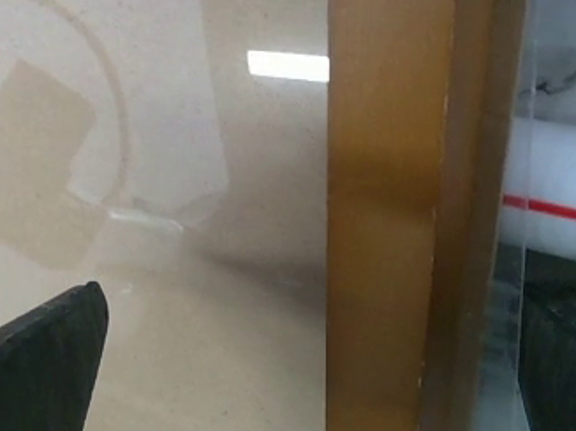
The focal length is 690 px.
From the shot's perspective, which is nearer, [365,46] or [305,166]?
[365,46]

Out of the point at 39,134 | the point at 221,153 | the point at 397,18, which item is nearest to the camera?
the point at 397,18

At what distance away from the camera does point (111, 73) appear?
0.164 m

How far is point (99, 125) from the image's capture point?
173mm

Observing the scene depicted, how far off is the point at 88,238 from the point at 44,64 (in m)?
0.049

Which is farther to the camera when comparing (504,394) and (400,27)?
(504,394)

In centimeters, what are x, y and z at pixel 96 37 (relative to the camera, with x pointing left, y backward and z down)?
(4.4, -16.1, -4.1)

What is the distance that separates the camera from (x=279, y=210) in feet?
0.524

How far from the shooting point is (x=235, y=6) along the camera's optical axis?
0.142m

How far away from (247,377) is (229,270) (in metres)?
0.034

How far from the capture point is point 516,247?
132 mm

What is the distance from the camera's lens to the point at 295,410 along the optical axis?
187 millimetres

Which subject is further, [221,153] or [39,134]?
[39,134]

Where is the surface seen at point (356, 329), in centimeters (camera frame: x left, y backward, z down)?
(-1.3, -13.0, 2.2)

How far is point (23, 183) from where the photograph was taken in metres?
0.197

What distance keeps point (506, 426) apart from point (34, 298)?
0.474 feet

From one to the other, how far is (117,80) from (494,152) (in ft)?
0.297

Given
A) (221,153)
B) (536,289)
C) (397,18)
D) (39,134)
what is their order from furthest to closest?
1. (39,134)
2. (221,153)
3. (536,289)
4. (397,18)

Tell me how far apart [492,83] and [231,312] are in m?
0.095

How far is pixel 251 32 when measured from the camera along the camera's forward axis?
0.143 meters

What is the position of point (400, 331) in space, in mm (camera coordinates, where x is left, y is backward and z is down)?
(-20, -124, 21)

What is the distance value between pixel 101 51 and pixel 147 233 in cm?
4.8

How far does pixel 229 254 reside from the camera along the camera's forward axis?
17.3 centimetres
